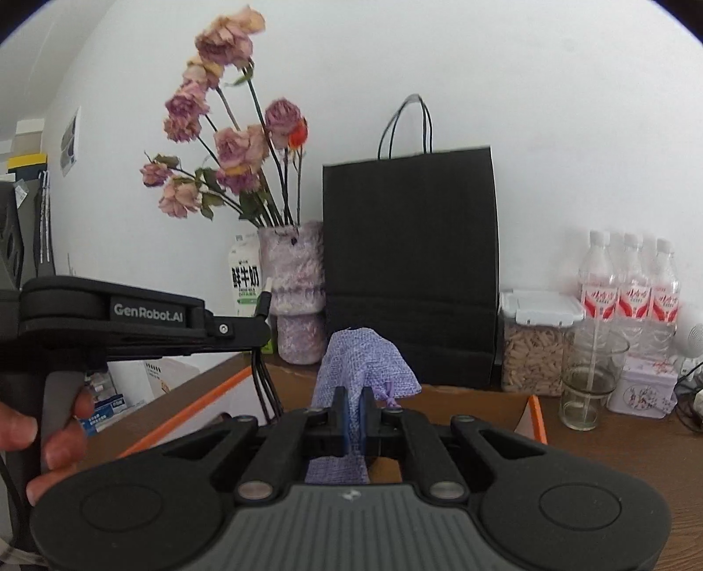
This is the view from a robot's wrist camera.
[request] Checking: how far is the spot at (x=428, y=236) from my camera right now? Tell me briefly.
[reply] Maybe 16.0 inches.
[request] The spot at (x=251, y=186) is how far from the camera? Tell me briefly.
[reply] Its depth is about 17.1 inches.
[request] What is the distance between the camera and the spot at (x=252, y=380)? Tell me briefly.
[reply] About 15.3 inches from the camera.
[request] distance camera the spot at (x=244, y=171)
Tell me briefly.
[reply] Estimated at 15.9 inches.
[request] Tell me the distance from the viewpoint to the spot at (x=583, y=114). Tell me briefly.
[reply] I'd estimate 13.1 inches.
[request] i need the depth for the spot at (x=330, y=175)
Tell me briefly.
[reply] Approximately 17.9 inches.
